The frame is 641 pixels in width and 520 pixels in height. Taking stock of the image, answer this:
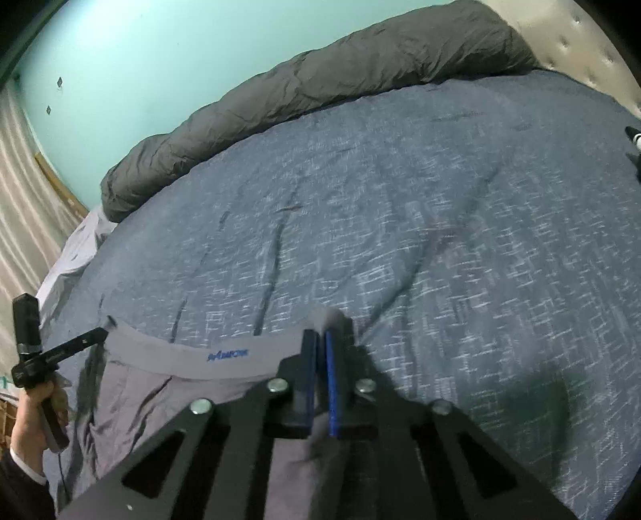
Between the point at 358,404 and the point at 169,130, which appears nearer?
the point at 358,404

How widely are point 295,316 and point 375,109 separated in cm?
50.7

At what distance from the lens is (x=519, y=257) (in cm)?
12.9

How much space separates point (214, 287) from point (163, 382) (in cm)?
10.7

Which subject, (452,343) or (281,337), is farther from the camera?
(281,337)

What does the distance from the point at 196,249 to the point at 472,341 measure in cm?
32.9

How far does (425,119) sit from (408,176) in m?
0.21

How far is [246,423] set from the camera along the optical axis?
0.198 feet

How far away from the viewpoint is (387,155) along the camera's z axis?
0.28m

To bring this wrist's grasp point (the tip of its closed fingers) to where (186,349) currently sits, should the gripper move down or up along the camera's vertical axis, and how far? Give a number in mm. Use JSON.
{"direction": "down", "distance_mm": 29}

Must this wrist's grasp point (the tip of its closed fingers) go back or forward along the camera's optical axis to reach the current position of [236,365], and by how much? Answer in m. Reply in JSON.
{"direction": "forward", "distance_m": 0.027}

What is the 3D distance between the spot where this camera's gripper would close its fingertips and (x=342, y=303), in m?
0.04

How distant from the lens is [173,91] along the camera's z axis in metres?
0.73

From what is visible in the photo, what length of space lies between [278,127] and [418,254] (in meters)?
0.63

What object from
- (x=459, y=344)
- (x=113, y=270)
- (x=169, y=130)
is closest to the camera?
(x=459, y=344)

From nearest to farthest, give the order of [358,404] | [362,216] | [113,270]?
[358,404] → [362,216] → [113,270]

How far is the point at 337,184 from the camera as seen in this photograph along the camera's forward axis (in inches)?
10.76

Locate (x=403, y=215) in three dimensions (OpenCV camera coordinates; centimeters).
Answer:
(6.9, -5.1, 19.5)

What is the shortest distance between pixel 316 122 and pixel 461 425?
0.64 m

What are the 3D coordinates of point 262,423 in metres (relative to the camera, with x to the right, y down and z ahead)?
(-0.017, 0.043, 0.061)

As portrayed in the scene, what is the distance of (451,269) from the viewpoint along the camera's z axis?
0.483 feet

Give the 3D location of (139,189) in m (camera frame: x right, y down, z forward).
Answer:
(-0.736, -0.348, 0.752)

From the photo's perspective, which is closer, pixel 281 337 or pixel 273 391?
pixel 273 391

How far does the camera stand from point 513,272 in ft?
0.41

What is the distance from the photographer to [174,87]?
718 millimetres

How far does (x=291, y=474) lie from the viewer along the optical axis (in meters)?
0.10

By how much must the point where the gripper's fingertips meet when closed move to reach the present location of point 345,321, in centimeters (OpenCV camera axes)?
(1.4, -0.9, 2.1)
